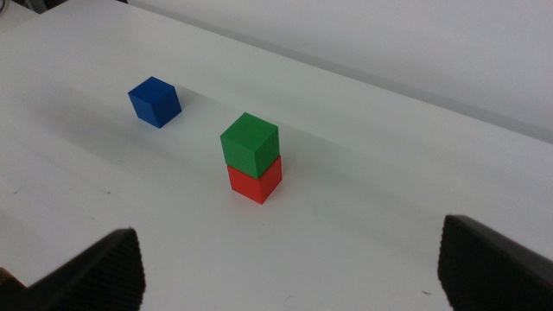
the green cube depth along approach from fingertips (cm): 32.6
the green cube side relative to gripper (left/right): left
